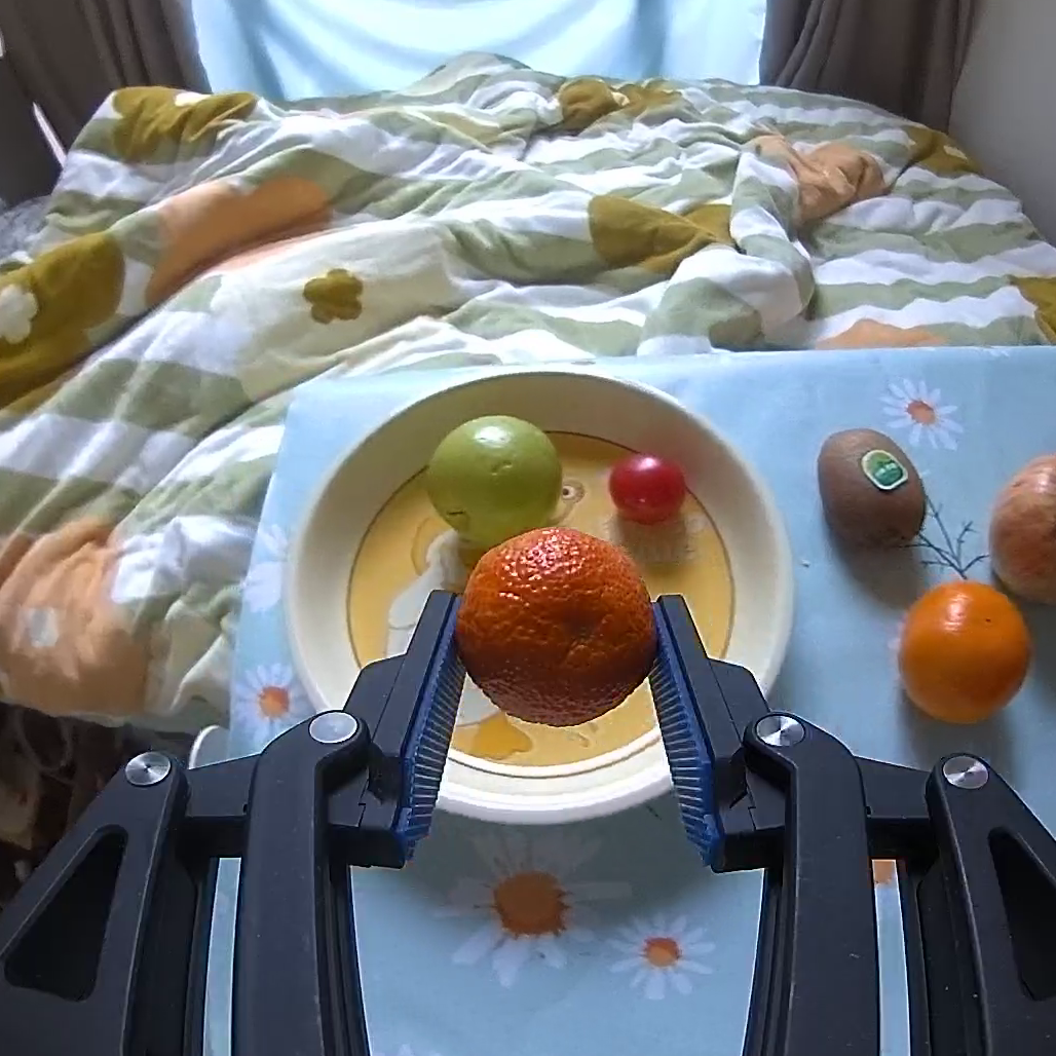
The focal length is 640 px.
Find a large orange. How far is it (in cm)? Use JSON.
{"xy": [554, 629], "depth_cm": 9.9}
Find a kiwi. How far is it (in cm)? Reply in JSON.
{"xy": [873, 499], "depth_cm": 25.2}
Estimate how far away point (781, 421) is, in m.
0.322
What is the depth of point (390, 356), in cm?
62.2
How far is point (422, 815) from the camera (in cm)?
7.3
